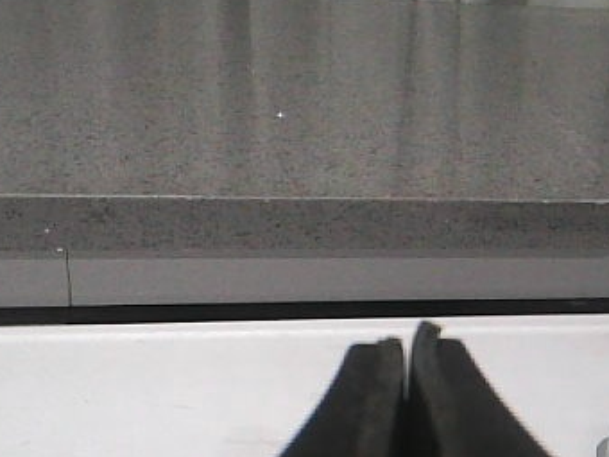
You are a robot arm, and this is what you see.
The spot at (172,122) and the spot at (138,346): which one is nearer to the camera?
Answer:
spot at (138,346)
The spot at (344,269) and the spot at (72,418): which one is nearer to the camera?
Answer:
spot at (72,418)
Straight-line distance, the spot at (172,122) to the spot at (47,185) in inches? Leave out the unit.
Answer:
5.4
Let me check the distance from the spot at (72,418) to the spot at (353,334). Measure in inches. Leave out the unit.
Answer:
7.4
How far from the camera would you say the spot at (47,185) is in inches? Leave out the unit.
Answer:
22.7
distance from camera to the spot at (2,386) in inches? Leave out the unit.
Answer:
21.7
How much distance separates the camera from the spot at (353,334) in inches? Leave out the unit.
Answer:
23.9
